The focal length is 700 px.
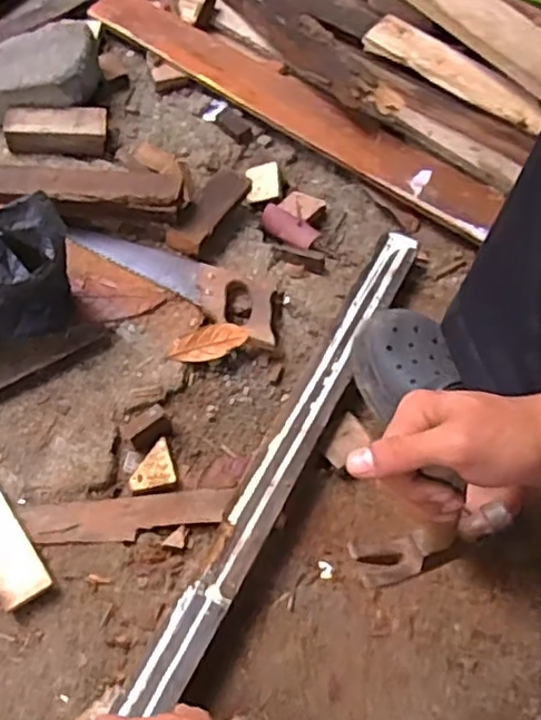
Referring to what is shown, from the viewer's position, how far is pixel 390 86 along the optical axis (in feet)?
3.606

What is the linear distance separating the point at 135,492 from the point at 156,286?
30.2 cm

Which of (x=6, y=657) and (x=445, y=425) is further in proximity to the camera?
(x=6, y=657)

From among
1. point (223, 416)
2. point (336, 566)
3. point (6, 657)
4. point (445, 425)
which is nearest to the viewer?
point (445, 425)

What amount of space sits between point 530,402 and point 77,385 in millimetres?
616

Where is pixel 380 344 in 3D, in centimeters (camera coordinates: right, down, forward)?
(11.6, -1.3, 78.8)

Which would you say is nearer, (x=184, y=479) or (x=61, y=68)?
(x=184, y=479)

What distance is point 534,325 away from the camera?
582mm

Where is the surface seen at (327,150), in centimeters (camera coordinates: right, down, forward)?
(8.0, -31.0, 110.7)

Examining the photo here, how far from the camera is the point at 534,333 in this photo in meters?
0.582

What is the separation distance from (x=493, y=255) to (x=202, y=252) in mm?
483

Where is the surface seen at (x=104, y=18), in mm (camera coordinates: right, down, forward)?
(-289, -576, 1226)

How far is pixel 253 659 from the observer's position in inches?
28.60

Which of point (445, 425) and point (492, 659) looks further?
point (492, 659)

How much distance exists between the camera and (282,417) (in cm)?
84.0

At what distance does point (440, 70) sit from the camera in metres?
1.150

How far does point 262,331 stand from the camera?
915 mm

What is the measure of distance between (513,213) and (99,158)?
0.712 meters

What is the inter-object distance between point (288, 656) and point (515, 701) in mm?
236

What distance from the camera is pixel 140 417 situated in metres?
0.854

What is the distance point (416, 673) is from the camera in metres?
0.728

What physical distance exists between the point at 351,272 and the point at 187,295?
0.233m

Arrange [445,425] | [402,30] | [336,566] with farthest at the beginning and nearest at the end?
1. [402,30]
2. [336,566]
3. [445,425]
